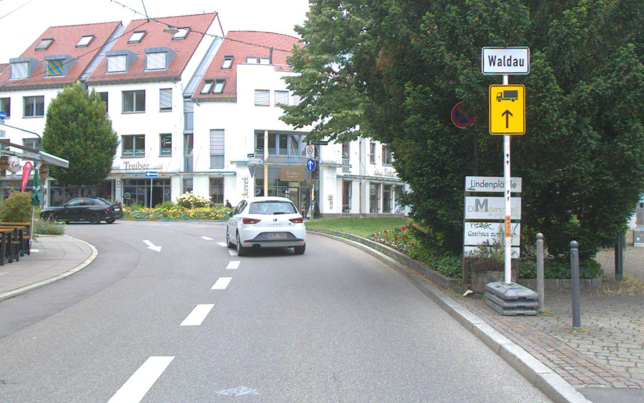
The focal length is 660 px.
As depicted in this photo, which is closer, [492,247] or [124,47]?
[492,247]

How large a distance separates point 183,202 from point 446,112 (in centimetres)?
3193

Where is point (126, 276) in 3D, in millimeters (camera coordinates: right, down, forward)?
(-3947, 1438, 13296)

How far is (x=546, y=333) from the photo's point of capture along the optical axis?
6.81 metres

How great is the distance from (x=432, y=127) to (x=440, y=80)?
0.81 meters

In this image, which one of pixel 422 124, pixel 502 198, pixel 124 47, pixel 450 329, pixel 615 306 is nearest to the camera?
pixel 450 329

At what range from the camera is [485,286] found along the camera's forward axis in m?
9.03

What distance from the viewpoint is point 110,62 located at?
51.1 meters

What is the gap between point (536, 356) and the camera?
5826mm

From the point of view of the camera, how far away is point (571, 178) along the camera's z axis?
9.31 metres

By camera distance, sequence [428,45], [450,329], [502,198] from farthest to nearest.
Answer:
[502,198]
[428,45]
[450,329]

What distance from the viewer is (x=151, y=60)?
50163 mm

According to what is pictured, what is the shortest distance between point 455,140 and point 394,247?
19.4 ft

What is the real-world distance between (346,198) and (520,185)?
42782mm

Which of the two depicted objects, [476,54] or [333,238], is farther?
[333,238]

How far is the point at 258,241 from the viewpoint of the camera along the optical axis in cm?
1591

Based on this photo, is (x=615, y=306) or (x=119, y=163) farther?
(x=119, y=163)

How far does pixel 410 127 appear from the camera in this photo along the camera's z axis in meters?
10.8

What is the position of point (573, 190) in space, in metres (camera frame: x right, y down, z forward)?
(3.95, -0.17, 10.35)

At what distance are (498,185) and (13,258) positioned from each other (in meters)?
11.5

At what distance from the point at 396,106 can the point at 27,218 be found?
508 inches

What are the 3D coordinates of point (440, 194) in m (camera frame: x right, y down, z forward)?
(1.97, -0.10, 10.91)

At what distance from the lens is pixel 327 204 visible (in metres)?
50.0
